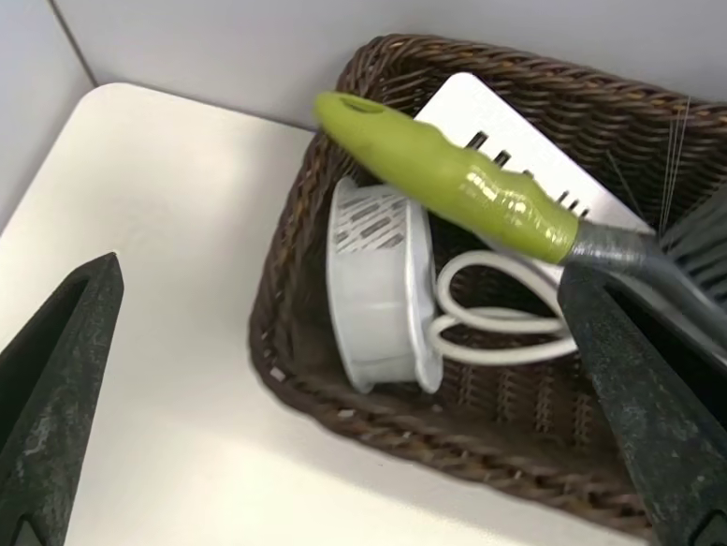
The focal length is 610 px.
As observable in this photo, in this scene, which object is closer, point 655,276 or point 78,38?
point 655,276

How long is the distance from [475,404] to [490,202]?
0.133 metres

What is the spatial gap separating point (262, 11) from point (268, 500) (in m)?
0.269

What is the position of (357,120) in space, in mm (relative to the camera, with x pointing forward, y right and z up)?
(241, -3, 60)

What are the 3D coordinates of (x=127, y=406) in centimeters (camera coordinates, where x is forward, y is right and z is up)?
(33.5, -13.7, -7.8)

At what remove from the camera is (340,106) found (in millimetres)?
243

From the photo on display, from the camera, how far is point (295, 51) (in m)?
0.356

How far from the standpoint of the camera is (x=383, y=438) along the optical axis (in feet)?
0.794

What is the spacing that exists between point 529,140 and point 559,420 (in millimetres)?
151

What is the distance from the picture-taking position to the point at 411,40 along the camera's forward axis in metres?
0.316

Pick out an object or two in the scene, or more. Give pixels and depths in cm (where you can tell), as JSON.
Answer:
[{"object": "cable", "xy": [499, 325]}, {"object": "dark basket", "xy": [443, 433], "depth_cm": 24.3}, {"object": "brush", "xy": [535, 213], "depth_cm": 25.2}]

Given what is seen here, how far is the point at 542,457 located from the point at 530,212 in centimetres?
10.4

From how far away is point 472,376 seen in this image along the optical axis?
1.124ft

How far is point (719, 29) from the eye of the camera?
0.273 m

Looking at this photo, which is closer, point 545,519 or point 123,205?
point 545,519

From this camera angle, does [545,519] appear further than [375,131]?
Yes

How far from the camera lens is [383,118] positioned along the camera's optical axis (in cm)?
24.3

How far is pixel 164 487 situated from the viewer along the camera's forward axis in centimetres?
31.8
